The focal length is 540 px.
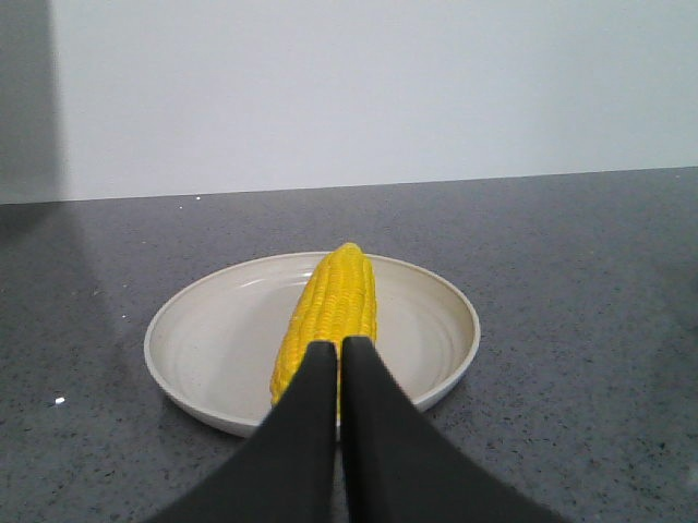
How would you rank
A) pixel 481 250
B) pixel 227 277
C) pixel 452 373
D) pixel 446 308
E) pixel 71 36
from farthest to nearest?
pixel 71 36
pixel 481 250
pixel 227 277
pixel 446 308
pixel 452 373

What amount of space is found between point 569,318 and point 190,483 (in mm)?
259

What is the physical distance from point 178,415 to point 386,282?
0.554ft

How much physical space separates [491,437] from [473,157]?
0.491 metres

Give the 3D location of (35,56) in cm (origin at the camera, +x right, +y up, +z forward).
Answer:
(-34.0, 20.2, 61.3)

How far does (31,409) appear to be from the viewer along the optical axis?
289 mm

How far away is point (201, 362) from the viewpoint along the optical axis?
0.309 meters

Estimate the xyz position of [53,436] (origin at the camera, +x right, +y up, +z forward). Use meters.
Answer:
(-0.141, -0.100, 0.270)

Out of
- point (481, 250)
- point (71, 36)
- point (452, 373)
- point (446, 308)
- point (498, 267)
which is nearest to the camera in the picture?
point (452, 373)

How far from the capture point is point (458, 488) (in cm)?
6.5

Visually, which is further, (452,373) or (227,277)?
(227,277)

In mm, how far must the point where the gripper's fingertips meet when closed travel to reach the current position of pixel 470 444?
166

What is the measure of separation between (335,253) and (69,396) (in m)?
0.178

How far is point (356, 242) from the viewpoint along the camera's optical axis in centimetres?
50.5

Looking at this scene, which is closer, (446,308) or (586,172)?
(446,308)

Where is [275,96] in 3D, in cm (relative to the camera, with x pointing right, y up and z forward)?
(-7.5, 16.8, 65.1)

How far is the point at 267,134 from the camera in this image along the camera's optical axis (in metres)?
0.667

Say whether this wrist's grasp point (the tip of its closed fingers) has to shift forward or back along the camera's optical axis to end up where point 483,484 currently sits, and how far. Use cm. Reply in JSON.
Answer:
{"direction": "back", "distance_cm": 5.5}

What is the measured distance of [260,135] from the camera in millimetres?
667

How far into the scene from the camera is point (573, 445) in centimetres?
25.7

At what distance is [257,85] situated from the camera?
0.645 m

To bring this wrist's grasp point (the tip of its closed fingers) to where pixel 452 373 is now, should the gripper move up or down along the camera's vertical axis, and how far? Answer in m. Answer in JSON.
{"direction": "down", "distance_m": 0.042}

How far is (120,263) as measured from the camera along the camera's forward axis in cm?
46.8

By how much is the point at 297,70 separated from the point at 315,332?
0.446 m

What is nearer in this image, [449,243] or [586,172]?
[449,243]

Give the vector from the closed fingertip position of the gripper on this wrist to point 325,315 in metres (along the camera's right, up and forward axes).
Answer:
(-0.007, -0.013, 0.167)

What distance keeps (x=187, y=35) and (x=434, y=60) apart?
29.0 centimetres
